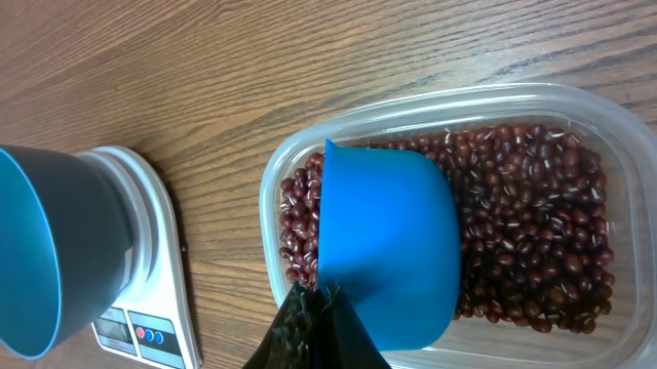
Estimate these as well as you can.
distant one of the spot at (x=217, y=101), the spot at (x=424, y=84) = spot at (x=217, y=101)
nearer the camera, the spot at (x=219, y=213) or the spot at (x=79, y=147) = spot at (x=219, y=213)
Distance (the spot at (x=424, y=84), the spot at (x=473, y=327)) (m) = 0.143
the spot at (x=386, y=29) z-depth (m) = 0.199
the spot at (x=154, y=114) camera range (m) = 0.304
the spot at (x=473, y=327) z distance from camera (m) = 0.190
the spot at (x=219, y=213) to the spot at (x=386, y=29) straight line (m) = 0.192
